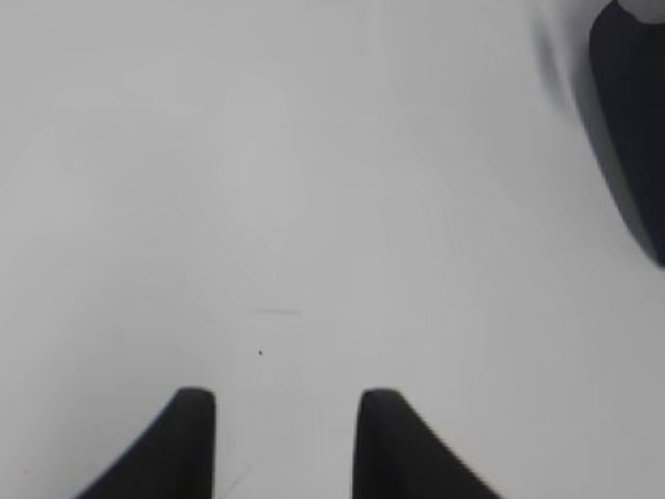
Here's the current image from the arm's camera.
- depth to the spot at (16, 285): 16.3 in
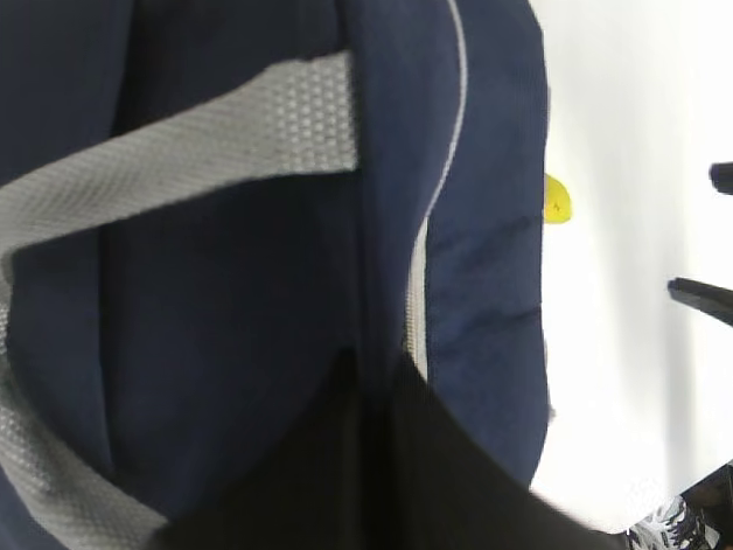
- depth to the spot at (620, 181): 18.9 in
